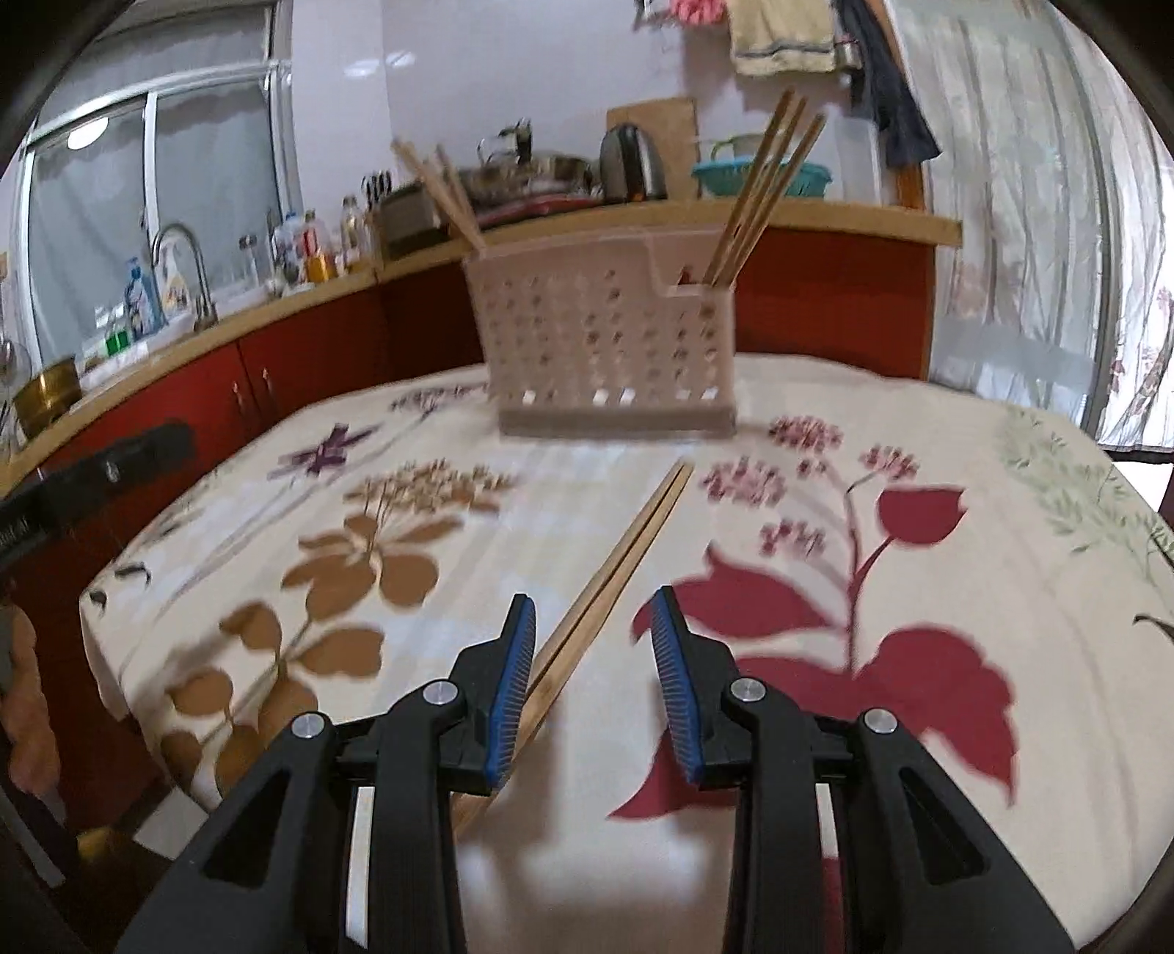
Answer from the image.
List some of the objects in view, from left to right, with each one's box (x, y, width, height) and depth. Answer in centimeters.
glass bottle: [340, 194, 32, 80], 97.5 cm
wooden chopstick: [392, 139, 95, 113], 24.2 cm
wooden chopstick: [451, 460, 242, 377], 16.1 cm
metal cooking pot: [459, 120, 135, 91], 76.5 cm
beige plastic basket: [464, 229, 272, 209], 28.2 cm
wooden cutting board: [606, 97, 93, 102], 83.5 cm
teal plastic basket: [692, 157, 141, 41], 70.4 cm
wooden chopstick: [713, 98, 94, 188], 16.4 cm
wooden chopstick: [716, 113, 110, 175], 18.4 cm

